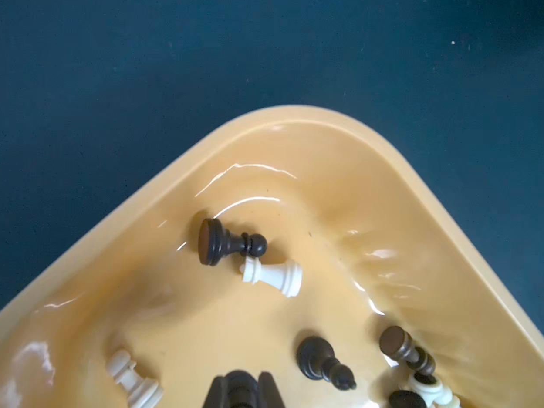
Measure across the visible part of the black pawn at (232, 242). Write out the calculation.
Physical size: about 3.3 cm
Opposite edges: (198, 242), (266, 242)
Apparent size = 266 - 198 = 68 px
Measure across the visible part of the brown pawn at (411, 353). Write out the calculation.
Physical size: about 3.1 cm
Opposite edges: (382, 334), (435, 368)
Apparent size = sqrt((435 - 382)^2 + (368 - 334)^2) = 63 px
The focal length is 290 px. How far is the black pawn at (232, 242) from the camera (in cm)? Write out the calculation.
Depth = focal length * physical size / apparent size = 290 * 3.3 / 68 = 14.1 cm
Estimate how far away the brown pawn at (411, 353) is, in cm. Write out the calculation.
Depth = focal length * physical size / apparent size = 290 * 3.1 / 63 = 14.3 cm
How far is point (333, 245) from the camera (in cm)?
15.3
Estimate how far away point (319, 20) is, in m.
0.170
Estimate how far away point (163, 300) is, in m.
0.139
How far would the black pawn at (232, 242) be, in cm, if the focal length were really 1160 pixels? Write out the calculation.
Depth = focal length * physical size / apparent size = 1160 * 3.3 / 68 = 56.3 cm
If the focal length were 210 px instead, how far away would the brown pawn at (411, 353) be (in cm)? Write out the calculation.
Depth = focal length * physical size / apparent size = 210 * 3.1 / 63 = 10.3 cm
